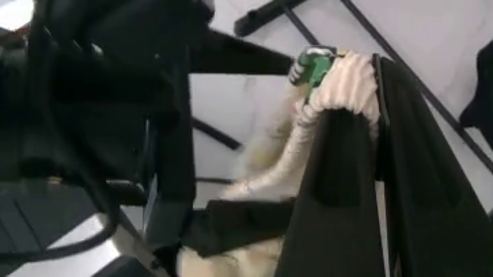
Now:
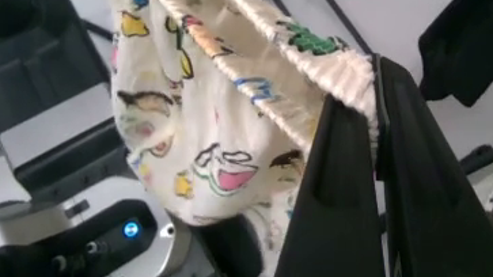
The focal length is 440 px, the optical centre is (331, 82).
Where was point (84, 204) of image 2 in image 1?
out of view
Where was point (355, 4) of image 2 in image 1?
[382, 12]
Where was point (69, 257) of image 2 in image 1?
out of view
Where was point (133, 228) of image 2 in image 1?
out of view
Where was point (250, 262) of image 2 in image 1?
out of view
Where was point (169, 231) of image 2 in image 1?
out of view
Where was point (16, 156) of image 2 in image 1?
out of view
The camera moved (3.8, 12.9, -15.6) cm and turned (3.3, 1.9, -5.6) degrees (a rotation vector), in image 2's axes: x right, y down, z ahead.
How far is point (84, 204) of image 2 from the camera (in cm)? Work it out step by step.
Match in image 1: out of view, so can't triangulate
Depth by eye ≈ 53.0 cm
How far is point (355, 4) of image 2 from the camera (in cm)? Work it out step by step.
Match in image 1: (382, 12)
Lens distortion: small
Without the rotation = (382, 12) rotated by (-3.3, -1.9, 5.6) degrees = (372, 42)
Parallax in y = 42 - 4 = 38 px
Pixels from centre = 42 - 82 = -40 px
Depth = (focal length * move down - pixels from centre * move ahead) / parallax = (440 * 12.9 - (-40) * (-15.6)) / 38 = (5676 - 624) / 38 = 5052 / 38 = 132.9 cm
